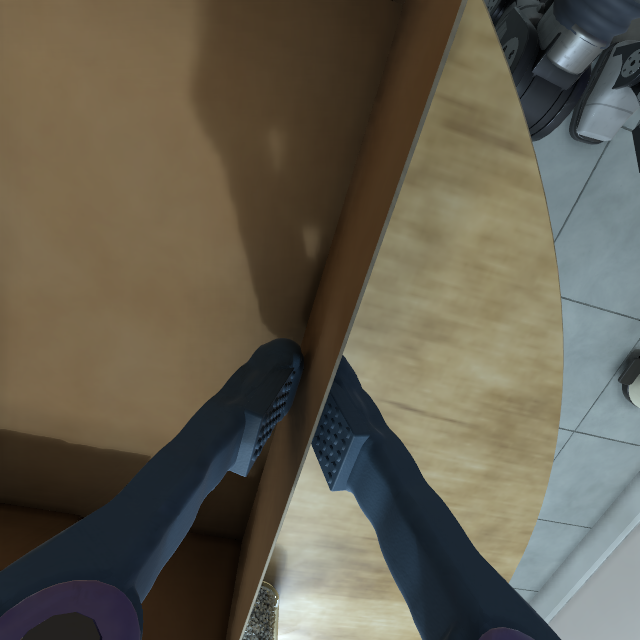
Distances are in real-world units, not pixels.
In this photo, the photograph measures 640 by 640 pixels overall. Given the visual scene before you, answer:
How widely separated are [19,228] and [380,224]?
13.5 cm

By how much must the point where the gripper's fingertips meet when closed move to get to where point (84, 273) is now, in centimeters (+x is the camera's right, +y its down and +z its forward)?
(-8.1, -3.8, 0.4)

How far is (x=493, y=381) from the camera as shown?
256mm

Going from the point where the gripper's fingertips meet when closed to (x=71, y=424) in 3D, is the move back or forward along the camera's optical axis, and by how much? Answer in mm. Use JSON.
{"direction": "forward", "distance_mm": 30}

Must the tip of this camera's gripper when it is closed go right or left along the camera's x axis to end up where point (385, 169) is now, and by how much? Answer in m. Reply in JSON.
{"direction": "right", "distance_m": 0.022}

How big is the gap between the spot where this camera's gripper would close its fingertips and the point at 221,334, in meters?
0.039

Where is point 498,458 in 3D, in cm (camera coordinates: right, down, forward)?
(14.1, 10.9, 28.6)

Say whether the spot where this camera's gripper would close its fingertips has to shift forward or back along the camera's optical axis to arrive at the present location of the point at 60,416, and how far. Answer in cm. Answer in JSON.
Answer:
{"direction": "forward", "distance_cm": 2.8}

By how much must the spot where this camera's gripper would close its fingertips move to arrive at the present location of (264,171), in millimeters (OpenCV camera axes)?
(-11, -72, -8)

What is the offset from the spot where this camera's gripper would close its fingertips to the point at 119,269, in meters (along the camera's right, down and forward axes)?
(-0.068, -0.040, 0.004)

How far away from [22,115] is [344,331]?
0.128 metres

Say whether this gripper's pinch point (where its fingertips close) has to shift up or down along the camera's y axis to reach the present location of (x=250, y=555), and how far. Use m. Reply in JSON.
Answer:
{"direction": "down", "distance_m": 0.073}

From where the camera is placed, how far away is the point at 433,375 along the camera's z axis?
25.1cm

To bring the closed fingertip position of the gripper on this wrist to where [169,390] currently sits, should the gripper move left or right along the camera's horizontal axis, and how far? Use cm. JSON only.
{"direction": "left", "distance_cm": 5.8}

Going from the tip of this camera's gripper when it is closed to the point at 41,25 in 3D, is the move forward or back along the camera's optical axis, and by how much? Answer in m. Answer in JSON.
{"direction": "back", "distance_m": 0.026}

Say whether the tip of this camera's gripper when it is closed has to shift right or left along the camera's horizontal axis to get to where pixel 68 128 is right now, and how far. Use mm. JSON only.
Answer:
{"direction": "left", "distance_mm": 75}

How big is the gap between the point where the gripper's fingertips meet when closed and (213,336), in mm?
42

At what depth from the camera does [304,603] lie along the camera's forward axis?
348 mm

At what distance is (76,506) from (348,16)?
24.0cm

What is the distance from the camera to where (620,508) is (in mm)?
1414
